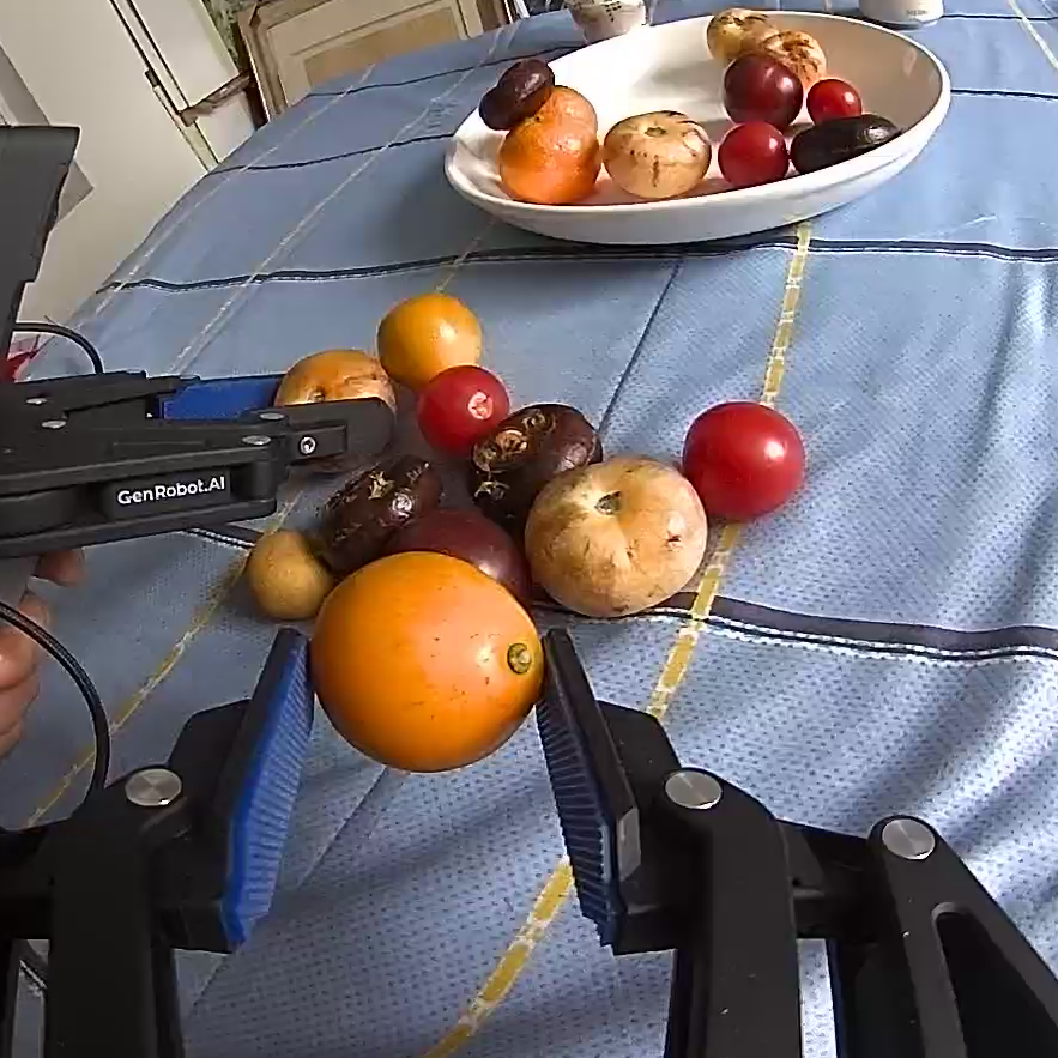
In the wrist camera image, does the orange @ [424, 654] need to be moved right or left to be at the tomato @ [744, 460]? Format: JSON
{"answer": "right"}
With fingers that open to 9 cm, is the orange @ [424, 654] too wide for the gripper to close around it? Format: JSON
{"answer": false}
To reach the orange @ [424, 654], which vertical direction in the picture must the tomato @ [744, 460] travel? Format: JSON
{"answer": "down"}
